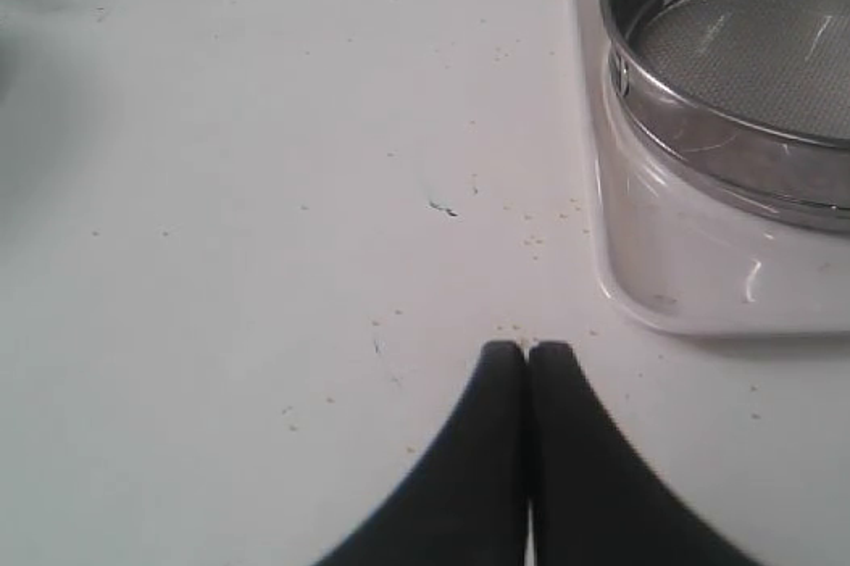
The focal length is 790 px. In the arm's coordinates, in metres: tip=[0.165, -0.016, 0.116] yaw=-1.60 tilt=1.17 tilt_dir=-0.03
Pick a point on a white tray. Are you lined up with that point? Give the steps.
White tray: at (694, 265)
Where the gripper would land if lowered vertically: below the image
Offset right in the image ≈ 0.067 m
Offset up in the image ≈ 0.132 m
Image right, in the arm's axes = (cos(yaw), sin(yaw)) = (cos(-1.60), sin(-1.60)) = (-0.029, -1.000)
Image up, in the arm's axes = (-sin(yaw), cos(yaw)) = (1.000, -0.029)
Move = offset right × image right + offset up × image up = 0.067 × (-0.029, -1.000) + 0.132 × (1.000, -0.029) = (0.130, -0.071) m
New position = tip + move = (0.165, -0.016) + (0.130, -0.071) = (0.295, -0.087) m
Distance to move = √(0.130² + (-0.071)²) = 0.148 m
Lined up (within 0.02 m)? 0.148 ≥ 0.02, so no
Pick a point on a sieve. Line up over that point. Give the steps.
Sieve: at (823, 34)
Where the gripper would land if lowered vertically: below the image
Offset right in the image ≈ 0.150 m
Offset up in the image ≈ 0.271 m
Image right, in the arm's axes = (cos(yaw), sin(yaw)) = (cos(-1.60), sin(-1.60)) = (-0.029, -1.000)
Image up, in the arm's axes = (-sin(yaw), cos(yaw)) = (1.000, -0.029)
Move = offset right × image right + offset up × image up = 0.150 × (-0.029, -1.000) + 0.271 × (1.000, -0.029) = (0.267, -0.158) m
New position = tip + move = (0.165, -0.016) + (0.267, -0.158) = (0.432, -0.174) m
Distance to move = √(0.267² + (-0.158)²) = 0.310 m
Lined up to begin with (within 0.02 m)? 0.310 ≥ 0.02, so no
